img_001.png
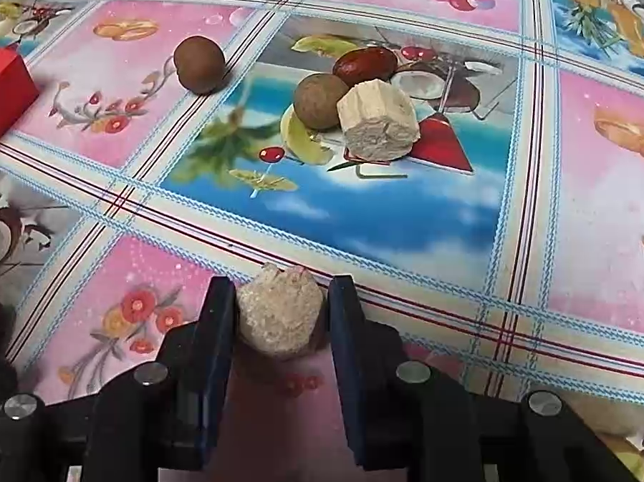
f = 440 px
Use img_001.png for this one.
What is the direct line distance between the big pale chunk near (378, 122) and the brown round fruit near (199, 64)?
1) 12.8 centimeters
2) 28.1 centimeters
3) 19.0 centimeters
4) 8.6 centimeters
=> 4
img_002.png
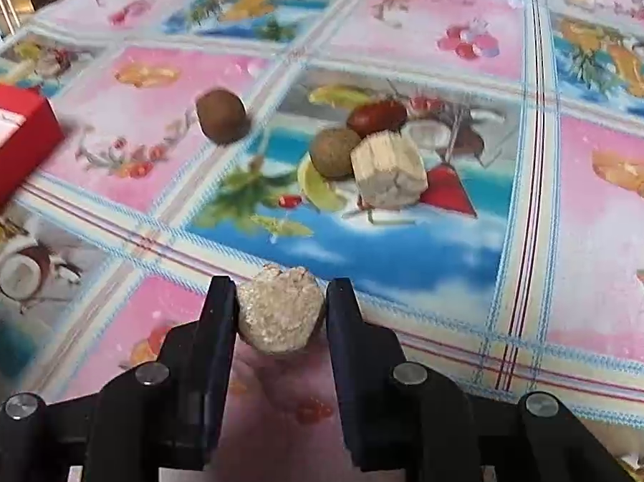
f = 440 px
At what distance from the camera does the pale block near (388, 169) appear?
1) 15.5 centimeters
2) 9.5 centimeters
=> 1
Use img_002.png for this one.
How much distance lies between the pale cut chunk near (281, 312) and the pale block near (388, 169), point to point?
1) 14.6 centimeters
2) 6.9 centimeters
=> 2
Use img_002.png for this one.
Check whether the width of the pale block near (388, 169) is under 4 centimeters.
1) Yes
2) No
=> 1
